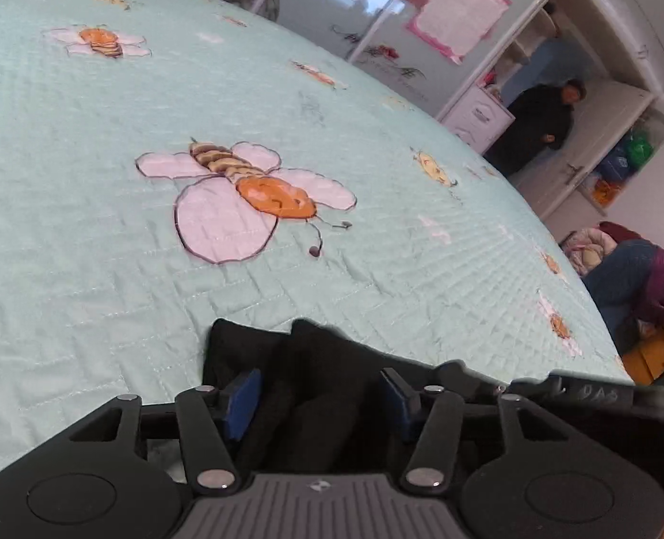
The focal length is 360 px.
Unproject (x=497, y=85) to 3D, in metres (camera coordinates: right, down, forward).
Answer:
(1.210, -1.359, 2.157)

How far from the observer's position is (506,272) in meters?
0.485

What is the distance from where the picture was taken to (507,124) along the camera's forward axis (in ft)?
6.970

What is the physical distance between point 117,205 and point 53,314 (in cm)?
7.6

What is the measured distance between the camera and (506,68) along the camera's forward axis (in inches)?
87.49

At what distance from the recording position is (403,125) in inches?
31.58

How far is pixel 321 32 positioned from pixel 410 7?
1.872 feet

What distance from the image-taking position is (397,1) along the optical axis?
5.489 ft

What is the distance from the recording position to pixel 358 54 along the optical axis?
75.38 inches

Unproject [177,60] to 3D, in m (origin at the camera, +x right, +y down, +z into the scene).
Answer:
(-0.188, -0.263, 0.356)

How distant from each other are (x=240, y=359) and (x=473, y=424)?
0.317ft

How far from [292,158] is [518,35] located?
2614 mm

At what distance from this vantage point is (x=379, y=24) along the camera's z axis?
1.784 meters

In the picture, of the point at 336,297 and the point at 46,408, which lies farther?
the point at 336,297

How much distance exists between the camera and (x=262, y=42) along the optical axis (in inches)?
26.94

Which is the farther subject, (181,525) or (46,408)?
(46,408)

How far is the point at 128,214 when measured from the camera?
165 millimetres

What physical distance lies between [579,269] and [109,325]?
179.0cm

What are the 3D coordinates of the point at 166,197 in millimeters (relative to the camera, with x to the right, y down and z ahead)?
(-96, -43, 190)

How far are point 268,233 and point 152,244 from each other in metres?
0.078

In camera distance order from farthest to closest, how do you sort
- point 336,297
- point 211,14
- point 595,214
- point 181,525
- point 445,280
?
point 595,214
point 211,14
point 445,280
point 336,297
point 181,525

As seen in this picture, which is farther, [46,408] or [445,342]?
[445,342]

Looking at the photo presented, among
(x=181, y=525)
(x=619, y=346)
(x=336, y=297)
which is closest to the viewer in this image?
(x=181, y=525)
